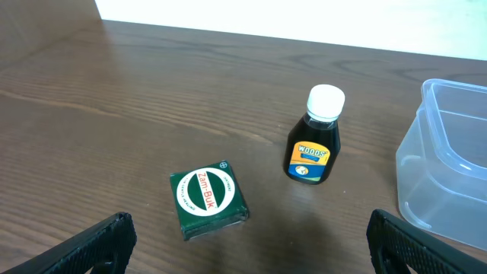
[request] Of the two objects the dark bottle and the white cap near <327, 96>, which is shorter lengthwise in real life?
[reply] white cap
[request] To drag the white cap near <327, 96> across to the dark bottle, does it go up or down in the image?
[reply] down
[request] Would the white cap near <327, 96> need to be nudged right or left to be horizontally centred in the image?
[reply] left
